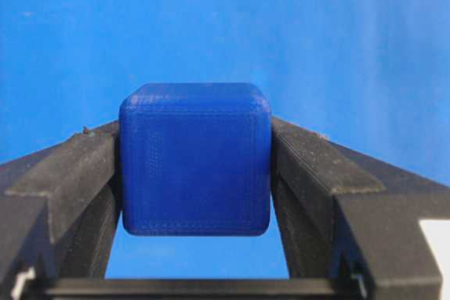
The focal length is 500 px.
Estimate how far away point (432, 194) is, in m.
0.092
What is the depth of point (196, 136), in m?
0.135
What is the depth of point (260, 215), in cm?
13.8
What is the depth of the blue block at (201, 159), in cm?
13.8
